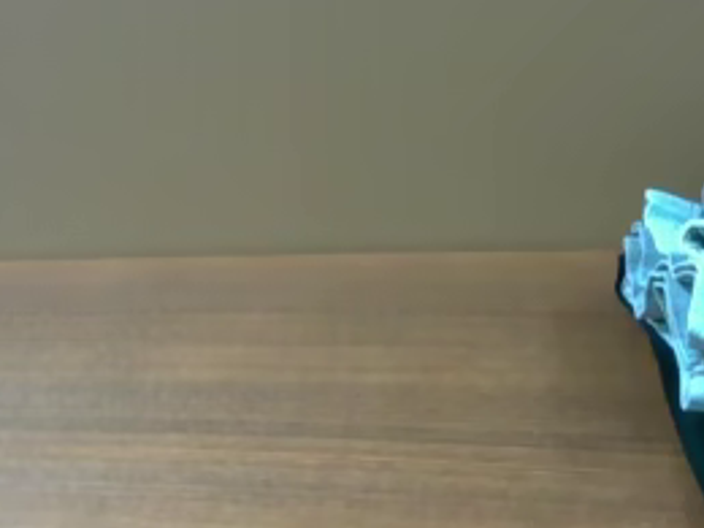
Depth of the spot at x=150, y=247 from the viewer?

Somewhere near 70.6 centimeters.

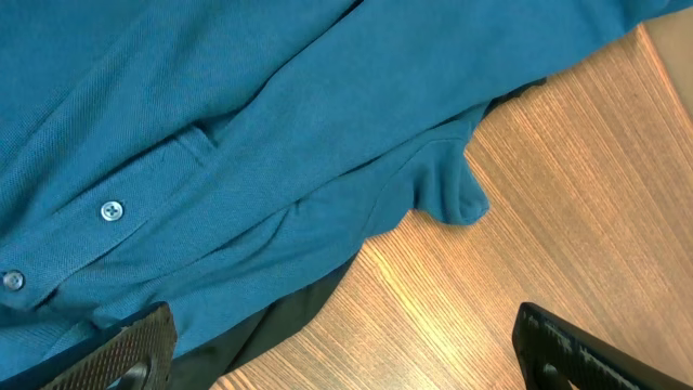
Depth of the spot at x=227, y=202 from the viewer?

Somewhere near 21.4 centimeters.

